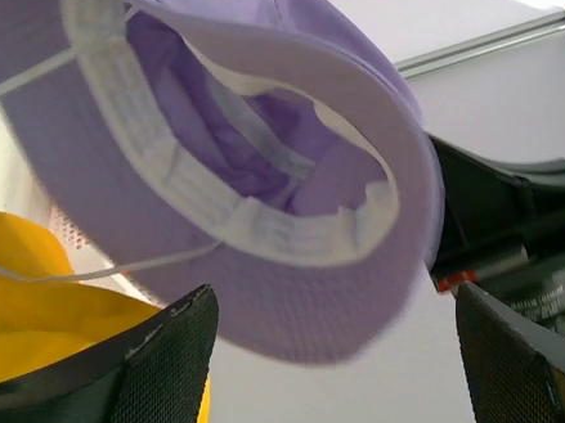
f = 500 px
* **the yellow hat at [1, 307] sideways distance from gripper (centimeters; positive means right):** -15
